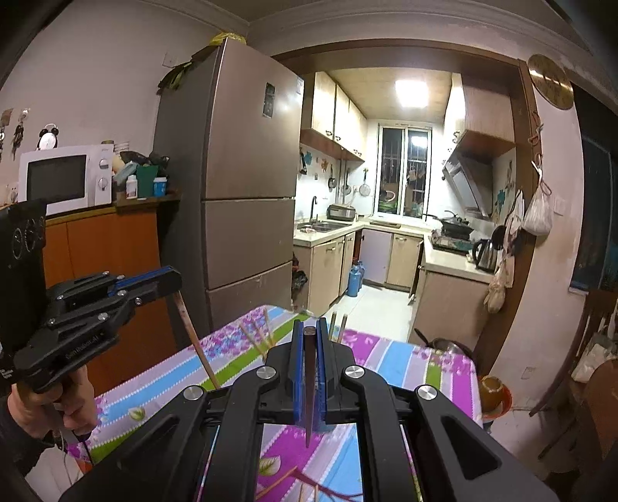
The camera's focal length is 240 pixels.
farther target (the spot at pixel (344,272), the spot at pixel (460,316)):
The spot at pixel (344,272)
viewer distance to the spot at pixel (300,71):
1.32 metres
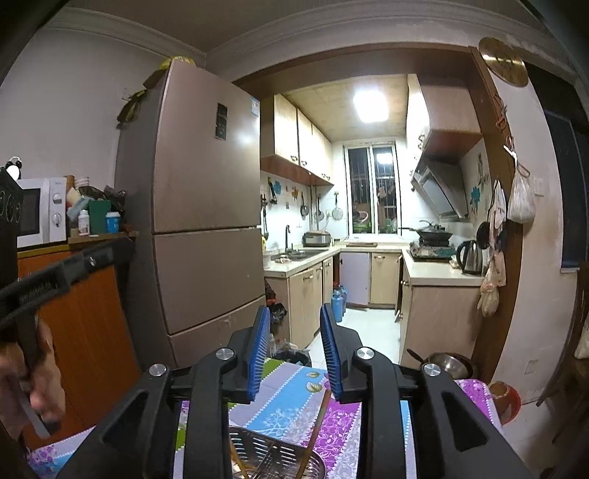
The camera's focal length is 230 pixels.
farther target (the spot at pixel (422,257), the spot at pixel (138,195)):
The spot at pixel (422,257)
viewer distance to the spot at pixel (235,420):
0.36 metres
